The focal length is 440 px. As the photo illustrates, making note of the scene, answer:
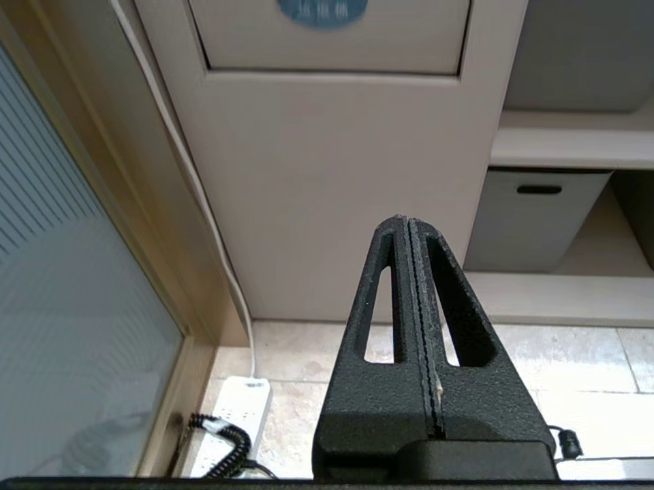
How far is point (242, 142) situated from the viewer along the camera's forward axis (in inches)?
24.47

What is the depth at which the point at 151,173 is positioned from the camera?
620 millimetres

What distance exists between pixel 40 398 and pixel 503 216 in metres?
0.742

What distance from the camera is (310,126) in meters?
0.585

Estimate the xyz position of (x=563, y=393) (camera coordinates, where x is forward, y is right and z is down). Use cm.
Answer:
(80.1, 44.8, 28.3)

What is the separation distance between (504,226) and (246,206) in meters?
0.482

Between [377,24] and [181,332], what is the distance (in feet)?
2.055

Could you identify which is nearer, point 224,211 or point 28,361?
point 28,361

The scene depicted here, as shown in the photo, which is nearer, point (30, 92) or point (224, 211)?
point (30, 92)

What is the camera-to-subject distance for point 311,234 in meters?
0.748

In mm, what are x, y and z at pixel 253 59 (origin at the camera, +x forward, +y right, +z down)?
(542, -87, -220)

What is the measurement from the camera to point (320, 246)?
76.7 centimetres

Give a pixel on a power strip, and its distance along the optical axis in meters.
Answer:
(235, 416), 0.810 meters

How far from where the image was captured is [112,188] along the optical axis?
59.3 centimetres

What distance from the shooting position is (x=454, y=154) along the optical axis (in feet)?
1.919

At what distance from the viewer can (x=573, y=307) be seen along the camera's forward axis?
88.7 cm

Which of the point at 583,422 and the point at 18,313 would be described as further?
the point at 583,422

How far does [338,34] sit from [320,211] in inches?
10.75
